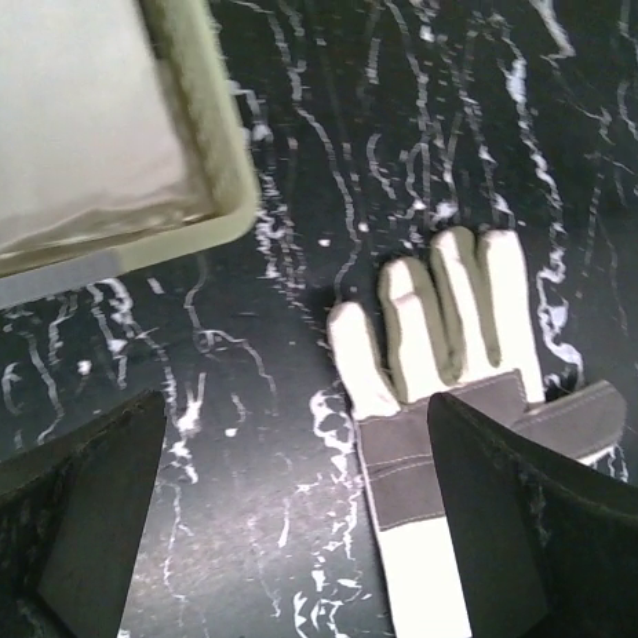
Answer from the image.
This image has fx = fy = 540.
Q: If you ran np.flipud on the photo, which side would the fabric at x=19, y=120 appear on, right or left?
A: left
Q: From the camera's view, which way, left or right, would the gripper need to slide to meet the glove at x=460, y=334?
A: right
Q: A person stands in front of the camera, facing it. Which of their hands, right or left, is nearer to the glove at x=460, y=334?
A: left
